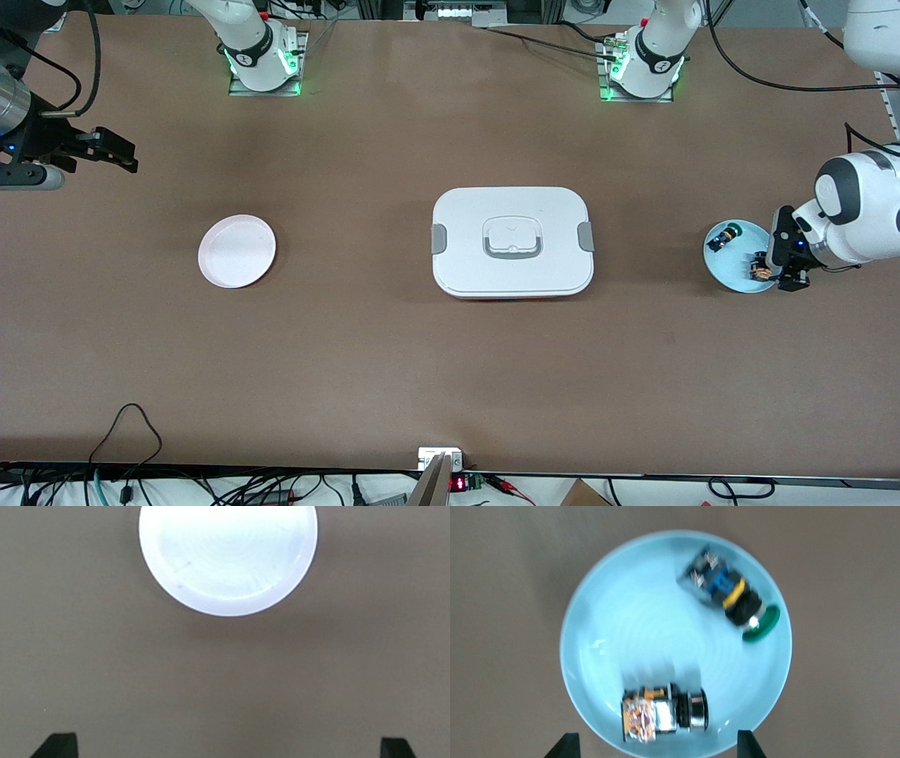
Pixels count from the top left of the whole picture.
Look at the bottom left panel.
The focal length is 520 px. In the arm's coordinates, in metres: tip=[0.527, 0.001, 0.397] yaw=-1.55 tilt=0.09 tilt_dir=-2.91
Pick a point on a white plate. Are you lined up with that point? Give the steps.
White plate: pixel (227, 527)
Spot straight below the gripper: (246, 544)
Offset right in the image ≈ -0.021 m
Offset up in the image ≈ 0.018 m
Image right, in the arm's axes = (cos(yaw), sin(yaw)) = (cos(-1.55), sin(-1.55)) = (0.021, -1.000)
Image up, in the arm's axes = (-sin(yaw), cos(yaw)) = (1.000, 0.021)
Move = offset right × image right + offset up × image up = -0.021 × (0.021, -1.000) + 0.018 × (1.000, 0.021) = (0.018, 0.021) m
Target = tip + move = (0.527, 0.001) + (0.018, 0.021) = (0.545, 0.022) m
Distance to move = √(0.018² + 0.021²) = 0.028 m
Lined up (within 0.02 m)? 0.028 ≥ 0.02, so no
